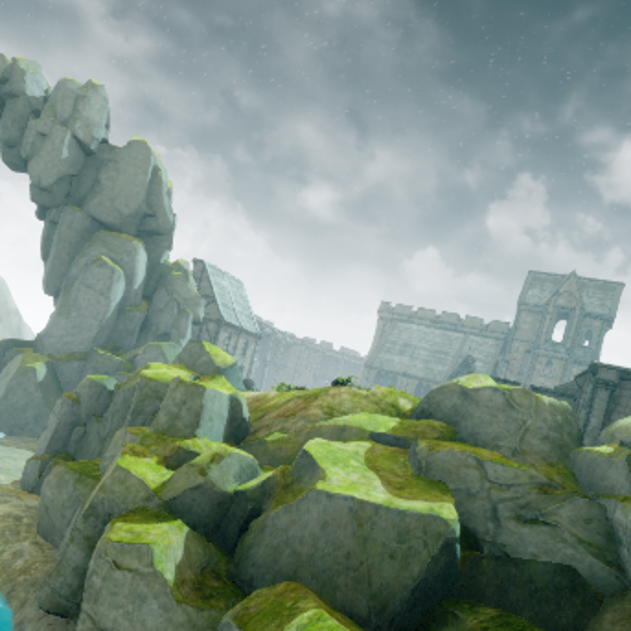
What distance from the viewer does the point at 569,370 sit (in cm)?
6582

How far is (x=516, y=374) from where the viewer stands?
69736 mm

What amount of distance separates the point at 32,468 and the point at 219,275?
1676 inches

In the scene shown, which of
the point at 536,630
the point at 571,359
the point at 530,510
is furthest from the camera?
the point at 571,359

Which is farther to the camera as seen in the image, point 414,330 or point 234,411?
point 414,330

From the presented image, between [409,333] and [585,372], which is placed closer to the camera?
[585,372]

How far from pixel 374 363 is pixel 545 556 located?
5931 centimetres

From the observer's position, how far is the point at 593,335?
222 feet

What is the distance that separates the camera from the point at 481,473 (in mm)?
14964

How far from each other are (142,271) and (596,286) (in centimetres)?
5067

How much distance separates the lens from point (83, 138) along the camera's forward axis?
47.4 m

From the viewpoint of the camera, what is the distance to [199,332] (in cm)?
6244

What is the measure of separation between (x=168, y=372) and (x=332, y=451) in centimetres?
951

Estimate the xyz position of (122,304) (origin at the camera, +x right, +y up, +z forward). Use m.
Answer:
(-16.00, 0.69, 47.71)

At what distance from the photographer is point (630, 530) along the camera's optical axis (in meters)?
12.2

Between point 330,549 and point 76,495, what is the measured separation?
31.7 feet

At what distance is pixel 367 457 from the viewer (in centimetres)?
1596

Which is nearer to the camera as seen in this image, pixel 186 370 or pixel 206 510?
pixel 206 510

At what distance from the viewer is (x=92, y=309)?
44.7 m

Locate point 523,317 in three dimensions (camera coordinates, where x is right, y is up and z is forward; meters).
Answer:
(23.74, -0.78, 71.02)

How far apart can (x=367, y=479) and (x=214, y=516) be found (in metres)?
3.99

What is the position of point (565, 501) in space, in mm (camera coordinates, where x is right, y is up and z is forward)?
(5783, -4411, 13797)

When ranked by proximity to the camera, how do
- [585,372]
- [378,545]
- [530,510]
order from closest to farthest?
[378,545]
[530,510]
[585,372]
